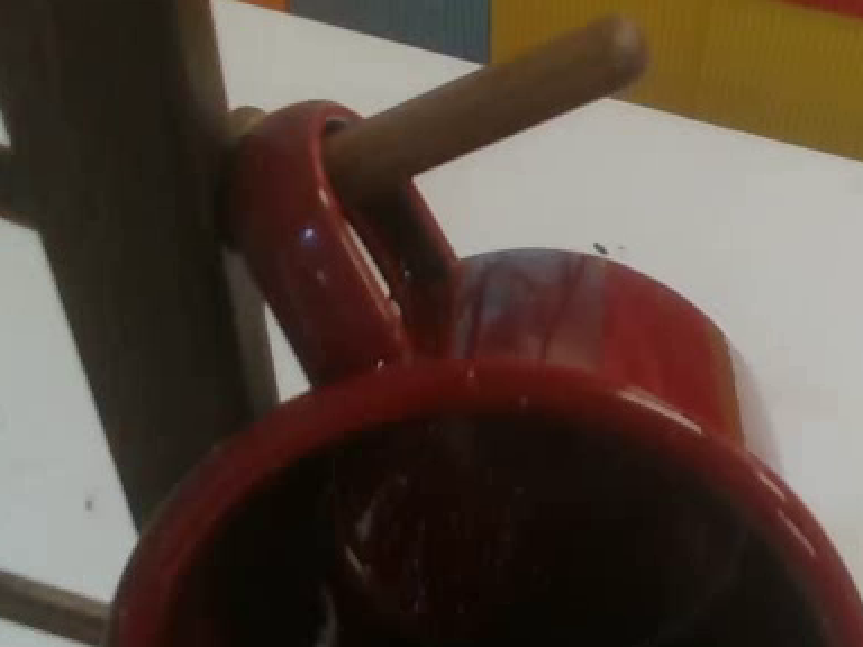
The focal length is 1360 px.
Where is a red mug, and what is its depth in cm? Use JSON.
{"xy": [513, 486], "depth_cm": 21.7}
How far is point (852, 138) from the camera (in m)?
0.94
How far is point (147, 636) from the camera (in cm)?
16.8
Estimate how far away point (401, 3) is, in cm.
94.5
